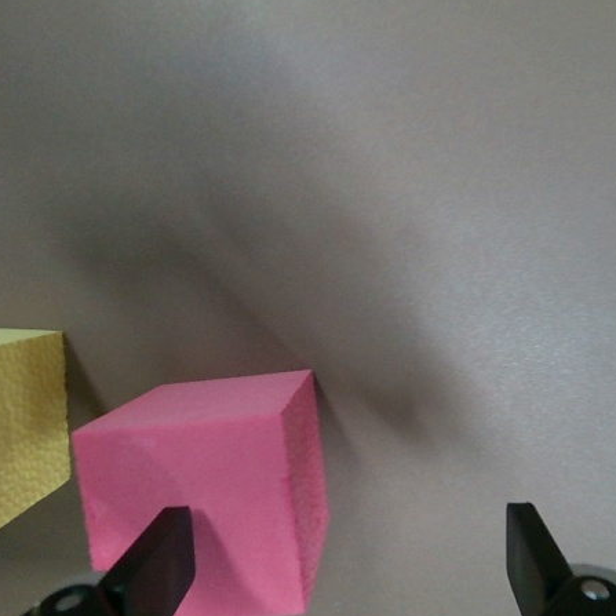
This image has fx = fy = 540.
In which direction, rightward or leftward from the camera, would a sideways sweep of the yellow block at x=4, y=404 bring it into contact with the pink block at x=228, y=449?
Answer: Rightward
To help a person at the camera spot the yellow block at x=4, y=404, should I tell them it's right or left of the pink block at x=228, y=449?
Answer: Left
